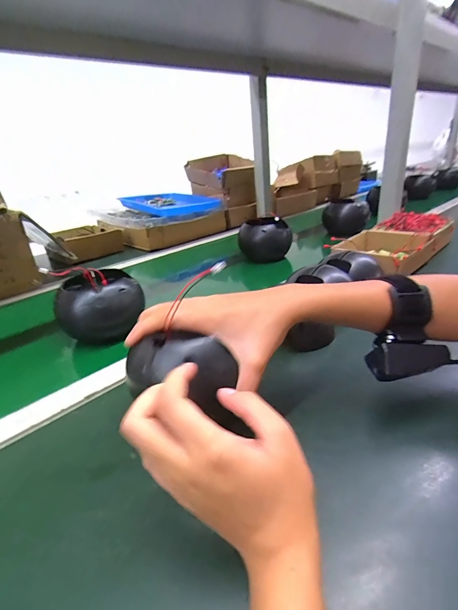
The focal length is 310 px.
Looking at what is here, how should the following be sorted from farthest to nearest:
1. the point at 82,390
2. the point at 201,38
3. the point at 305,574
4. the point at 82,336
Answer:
the point at 201,38 → the point at 82,336 → the point at 82,390 → the point at 305,574

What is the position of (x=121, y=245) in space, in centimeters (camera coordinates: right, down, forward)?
(-34.0, -18.8, 98.8)

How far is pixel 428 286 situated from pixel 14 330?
2.824ft

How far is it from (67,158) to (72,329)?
1.840 meters

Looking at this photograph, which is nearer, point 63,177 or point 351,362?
point 351,362

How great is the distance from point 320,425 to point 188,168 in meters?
1.037

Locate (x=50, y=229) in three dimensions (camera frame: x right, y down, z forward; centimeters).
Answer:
(-129.4, -54.9, 228.3)

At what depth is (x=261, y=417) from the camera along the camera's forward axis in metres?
0.199

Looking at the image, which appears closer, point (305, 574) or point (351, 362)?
point (305, 574)

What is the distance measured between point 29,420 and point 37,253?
84.1cm

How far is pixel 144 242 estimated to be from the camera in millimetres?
943

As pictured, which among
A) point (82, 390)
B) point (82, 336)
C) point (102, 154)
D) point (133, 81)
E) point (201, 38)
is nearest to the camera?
point (82, 390)

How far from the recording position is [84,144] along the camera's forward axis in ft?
5.836

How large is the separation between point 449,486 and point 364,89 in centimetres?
166.4

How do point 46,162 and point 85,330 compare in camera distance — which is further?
point 46,162

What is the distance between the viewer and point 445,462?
0.273m

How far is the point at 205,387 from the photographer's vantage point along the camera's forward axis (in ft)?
0.870

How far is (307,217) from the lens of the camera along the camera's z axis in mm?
1336

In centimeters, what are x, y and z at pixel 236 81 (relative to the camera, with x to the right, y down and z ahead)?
(2.3, -69.1, 96.8)

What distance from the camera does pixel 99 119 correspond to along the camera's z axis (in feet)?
5.229

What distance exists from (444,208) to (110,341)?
1266 mm

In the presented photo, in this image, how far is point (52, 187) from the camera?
206.1 cm

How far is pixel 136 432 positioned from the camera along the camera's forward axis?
18.4cm
